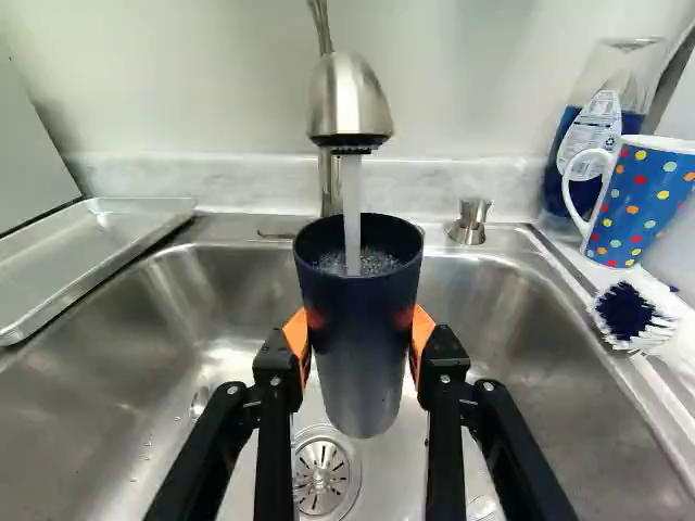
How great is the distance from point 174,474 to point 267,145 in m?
0.467

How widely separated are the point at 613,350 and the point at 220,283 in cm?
48.5

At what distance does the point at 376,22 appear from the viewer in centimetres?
34.2

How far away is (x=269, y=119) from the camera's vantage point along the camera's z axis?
1.384 feet

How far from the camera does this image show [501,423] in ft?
0.338

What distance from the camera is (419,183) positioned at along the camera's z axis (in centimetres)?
43.1

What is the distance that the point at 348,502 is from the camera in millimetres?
312

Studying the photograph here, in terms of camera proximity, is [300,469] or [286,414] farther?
[300,469]

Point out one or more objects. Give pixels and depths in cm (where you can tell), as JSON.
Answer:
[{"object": "faucet", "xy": [348, 103]}, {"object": "dark cup", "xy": [364, 359]}, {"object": "brush", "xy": [630, 317], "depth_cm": 21.0}, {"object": "sink", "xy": [521, 359], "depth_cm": 33.0}, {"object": "soap bottle", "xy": [597, 135], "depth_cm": 32.1}, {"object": "blue dotted mug", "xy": [641, 200], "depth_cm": 27.6}]

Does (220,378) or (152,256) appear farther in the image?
(220,378)

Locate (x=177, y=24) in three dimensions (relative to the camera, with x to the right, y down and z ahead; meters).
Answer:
(-0.259, -0.352, 0.359)

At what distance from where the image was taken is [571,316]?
0.872ft

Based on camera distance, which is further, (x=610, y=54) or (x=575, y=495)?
(x=610, y=54)

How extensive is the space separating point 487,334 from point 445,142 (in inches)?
12.11

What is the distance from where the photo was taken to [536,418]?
294mm

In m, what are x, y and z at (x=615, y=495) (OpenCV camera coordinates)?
(0.198, 0.174, 0.188)

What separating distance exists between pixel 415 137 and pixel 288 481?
0.452 meters

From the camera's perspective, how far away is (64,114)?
44.0 cm
